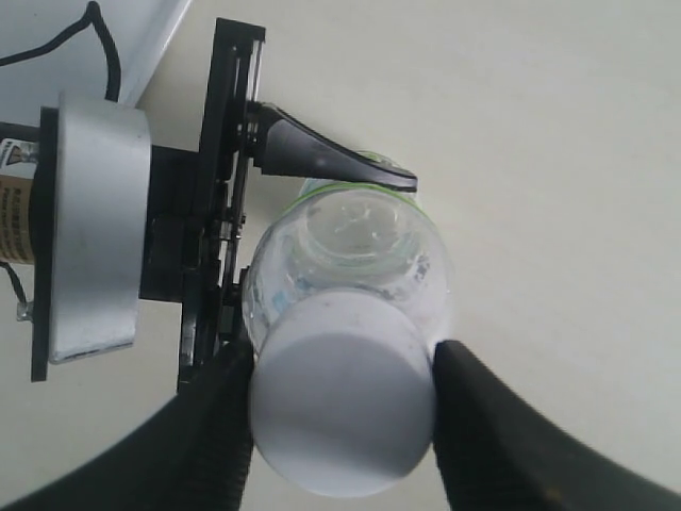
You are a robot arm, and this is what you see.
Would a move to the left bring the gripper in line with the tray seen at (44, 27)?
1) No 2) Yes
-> 2)
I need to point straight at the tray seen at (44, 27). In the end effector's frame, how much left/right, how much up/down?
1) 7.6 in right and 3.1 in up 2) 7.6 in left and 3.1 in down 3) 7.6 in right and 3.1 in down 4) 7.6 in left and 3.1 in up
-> 4)
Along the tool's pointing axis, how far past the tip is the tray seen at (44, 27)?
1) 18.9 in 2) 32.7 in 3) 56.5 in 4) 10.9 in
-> 4)
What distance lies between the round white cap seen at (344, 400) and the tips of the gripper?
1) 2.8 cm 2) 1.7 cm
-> 2)
